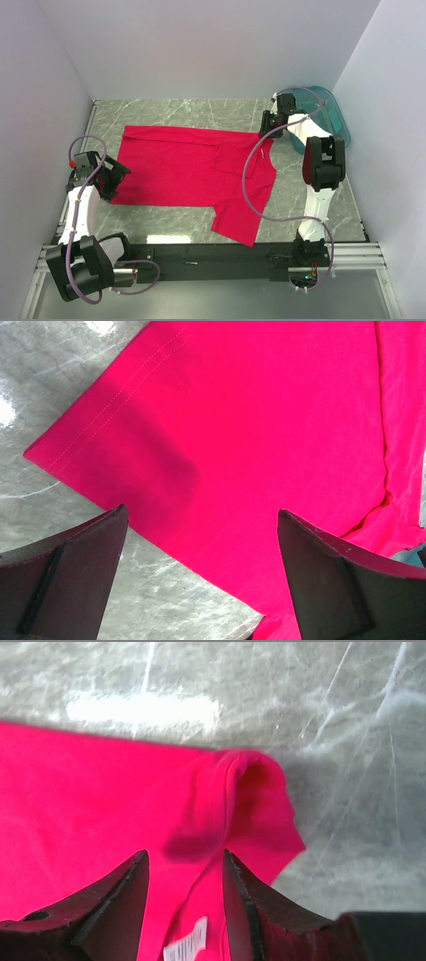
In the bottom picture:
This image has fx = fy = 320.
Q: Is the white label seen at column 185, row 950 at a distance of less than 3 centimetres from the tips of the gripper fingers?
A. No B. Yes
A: A
